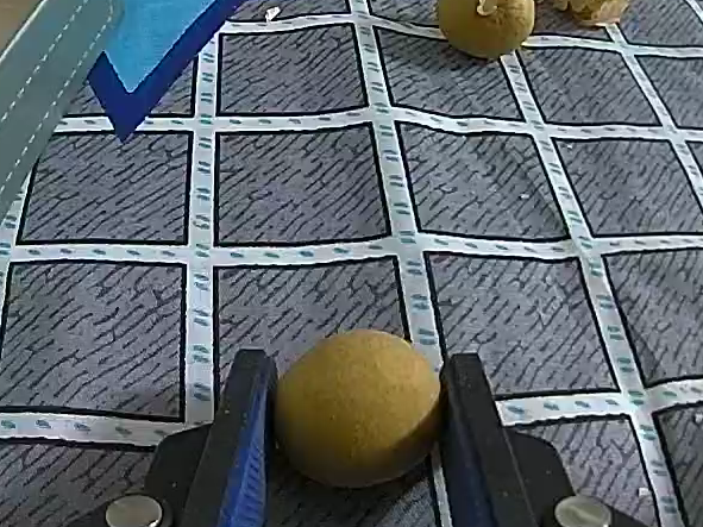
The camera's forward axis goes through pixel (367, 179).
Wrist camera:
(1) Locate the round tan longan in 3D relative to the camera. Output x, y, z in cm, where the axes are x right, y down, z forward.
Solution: [0.1, 3.4, 10.4]
